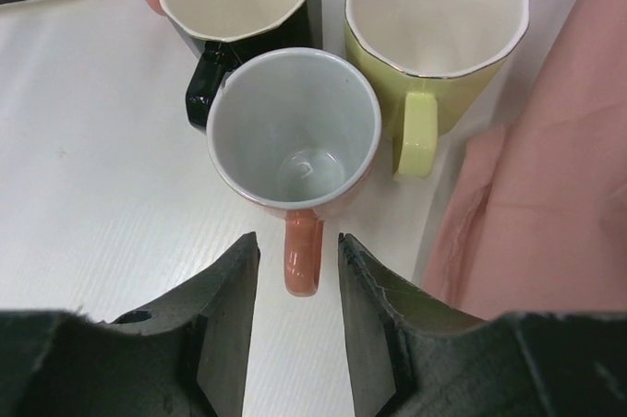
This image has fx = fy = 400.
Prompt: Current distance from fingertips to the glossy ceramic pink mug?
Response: ~11.6 cm.

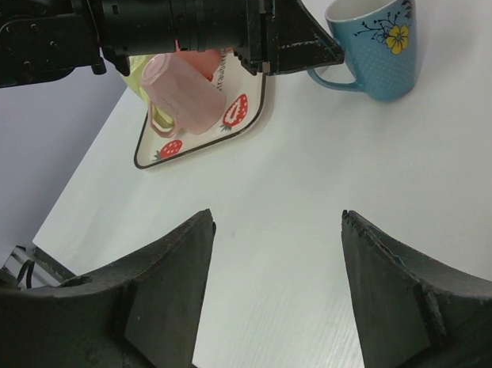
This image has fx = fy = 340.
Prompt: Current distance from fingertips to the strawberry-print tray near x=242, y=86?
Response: ~42.9 cm.

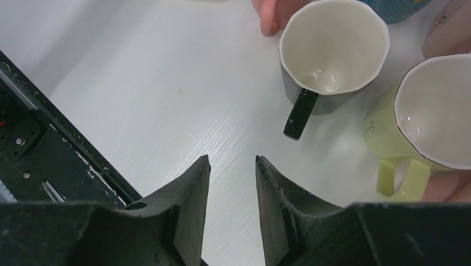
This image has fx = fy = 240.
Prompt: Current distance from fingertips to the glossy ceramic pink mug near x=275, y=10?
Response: ~17.3 cm.

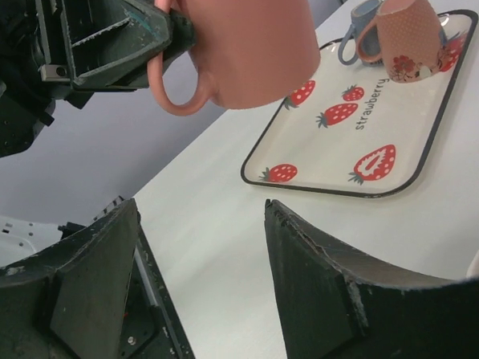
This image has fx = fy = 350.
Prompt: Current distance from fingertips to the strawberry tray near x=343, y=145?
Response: ~38.9 cm.

